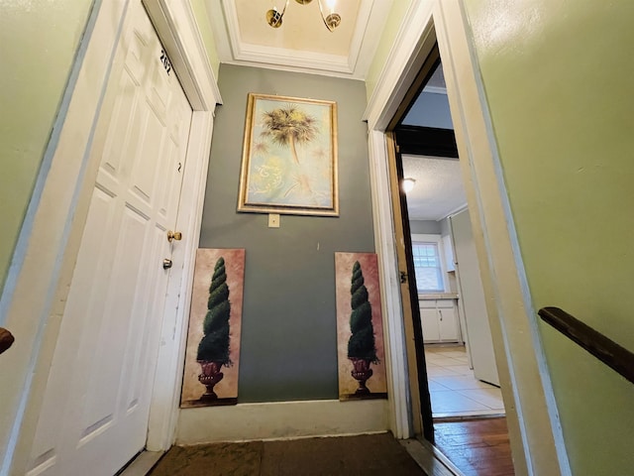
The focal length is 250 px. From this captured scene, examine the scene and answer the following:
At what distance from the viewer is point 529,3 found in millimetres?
644

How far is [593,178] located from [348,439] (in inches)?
60.9

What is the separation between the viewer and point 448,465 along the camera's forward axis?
44.0 inches

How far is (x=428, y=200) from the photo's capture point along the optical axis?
472 cm

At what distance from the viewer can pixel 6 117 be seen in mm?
508

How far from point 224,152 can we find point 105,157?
953 mm

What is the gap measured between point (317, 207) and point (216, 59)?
1.39 metres

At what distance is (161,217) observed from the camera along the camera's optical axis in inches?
52.7

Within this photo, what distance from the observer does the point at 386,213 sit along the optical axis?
5.52 feet

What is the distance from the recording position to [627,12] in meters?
0.46

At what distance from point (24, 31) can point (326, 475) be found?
1720 mm

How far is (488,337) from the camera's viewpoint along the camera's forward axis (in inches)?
90.7

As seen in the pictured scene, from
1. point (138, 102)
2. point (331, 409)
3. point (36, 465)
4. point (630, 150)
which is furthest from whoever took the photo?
point (331, 409)

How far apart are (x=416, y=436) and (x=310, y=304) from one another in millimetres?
921

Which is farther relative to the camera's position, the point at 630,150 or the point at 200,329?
the point at 200,329

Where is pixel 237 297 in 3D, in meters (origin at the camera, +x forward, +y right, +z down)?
(1.53, -0.50, 0.37)

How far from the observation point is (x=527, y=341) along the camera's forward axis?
60cm

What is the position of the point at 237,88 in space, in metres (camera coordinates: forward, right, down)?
(1.93, -0.62, -1.17)

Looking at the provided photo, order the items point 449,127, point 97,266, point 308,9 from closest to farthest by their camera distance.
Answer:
point 97,266
point 308,9
point 449,127

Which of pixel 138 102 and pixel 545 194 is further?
pixel 138 102

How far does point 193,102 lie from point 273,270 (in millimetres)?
1241

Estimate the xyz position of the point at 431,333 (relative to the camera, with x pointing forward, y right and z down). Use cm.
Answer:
(461, 214, 179)

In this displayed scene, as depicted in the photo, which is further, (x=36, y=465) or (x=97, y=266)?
(x=97, y=266)
